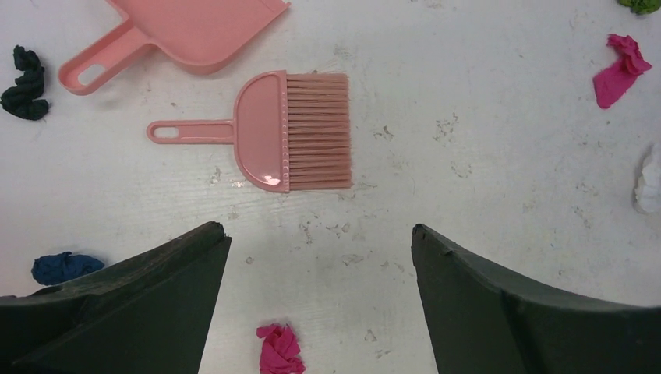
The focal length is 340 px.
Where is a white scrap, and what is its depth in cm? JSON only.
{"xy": [648, 190], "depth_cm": 37.8}
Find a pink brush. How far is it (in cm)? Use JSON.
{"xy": [288, 132], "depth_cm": 33.3}
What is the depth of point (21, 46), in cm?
31.0
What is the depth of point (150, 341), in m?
0.088
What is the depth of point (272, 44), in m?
0.342
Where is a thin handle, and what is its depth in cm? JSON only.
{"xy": [193, 132], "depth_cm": 32.5}
